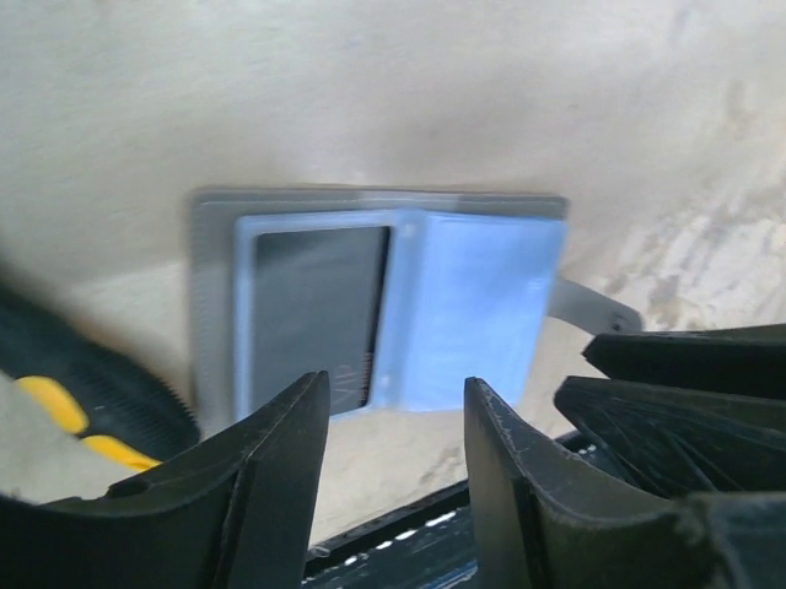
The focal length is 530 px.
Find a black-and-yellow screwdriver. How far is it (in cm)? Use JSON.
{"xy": [109, 404], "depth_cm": 16.2}
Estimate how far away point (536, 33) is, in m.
0.200
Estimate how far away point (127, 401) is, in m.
0.166
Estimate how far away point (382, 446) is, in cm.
26.8
